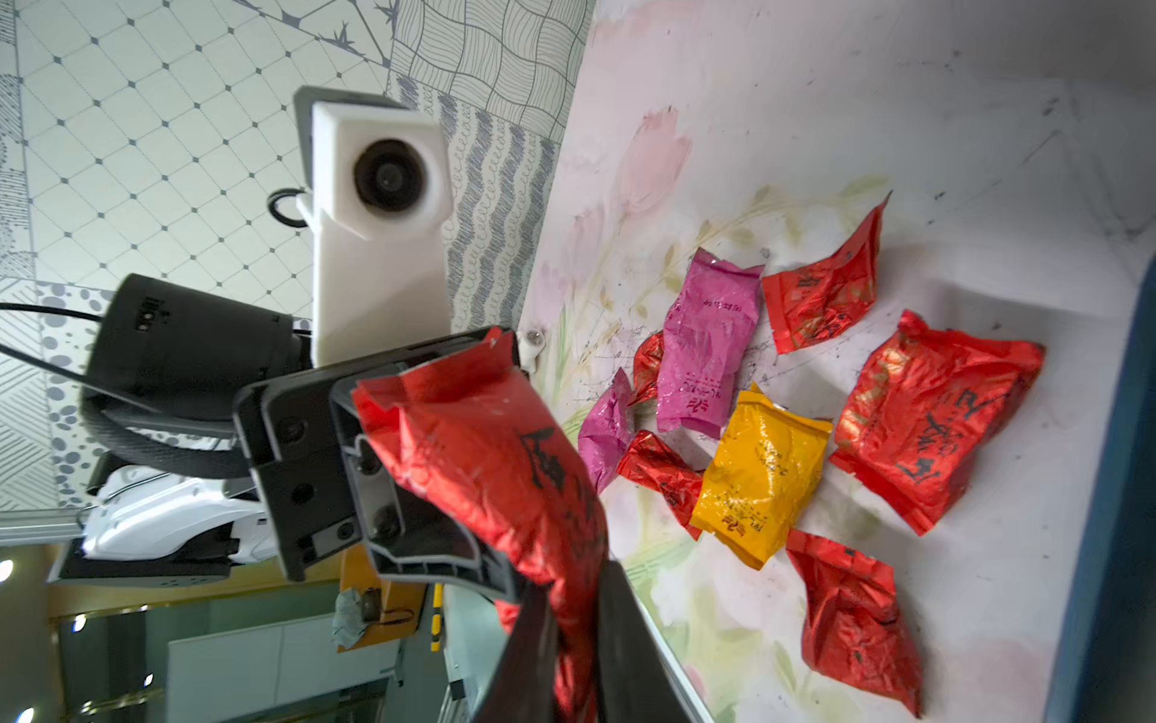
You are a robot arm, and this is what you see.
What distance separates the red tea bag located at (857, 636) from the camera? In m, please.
The red tea bag located at (857, 636) sits about 0.214 metres away.
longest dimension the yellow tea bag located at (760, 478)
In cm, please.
Roughly 9.9 centimetres at its longest.
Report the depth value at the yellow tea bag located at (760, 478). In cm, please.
26.2 centimetres or so.
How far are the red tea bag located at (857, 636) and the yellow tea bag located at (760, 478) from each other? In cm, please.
Around 8.5 centimetres, point to point.
